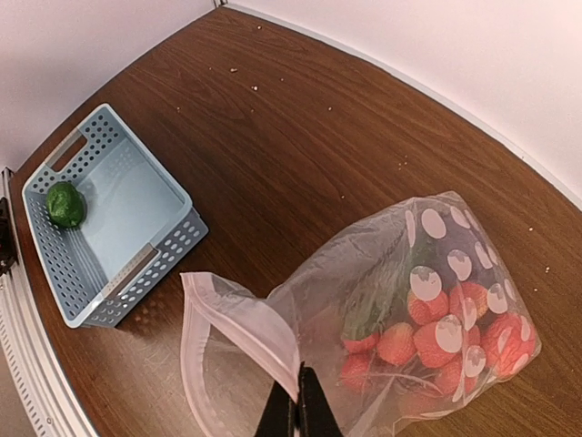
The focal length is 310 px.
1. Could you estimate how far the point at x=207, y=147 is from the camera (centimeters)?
44.5 cm.
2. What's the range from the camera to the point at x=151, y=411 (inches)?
11.6 in.
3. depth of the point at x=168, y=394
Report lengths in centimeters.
30.2 cm.
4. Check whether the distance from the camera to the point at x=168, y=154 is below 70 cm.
Yes.
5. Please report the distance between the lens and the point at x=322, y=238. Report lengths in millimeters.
363 mm.
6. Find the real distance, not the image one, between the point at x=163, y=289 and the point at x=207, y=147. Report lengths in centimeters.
21.6 cm.
